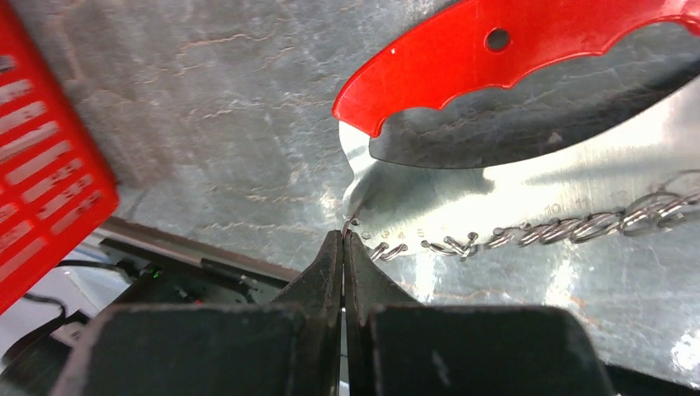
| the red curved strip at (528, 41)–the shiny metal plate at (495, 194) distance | 6.1 cm |
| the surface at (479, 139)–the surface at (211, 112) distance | 14.2 cm |
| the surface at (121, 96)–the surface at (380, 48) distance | 17.8 cm |
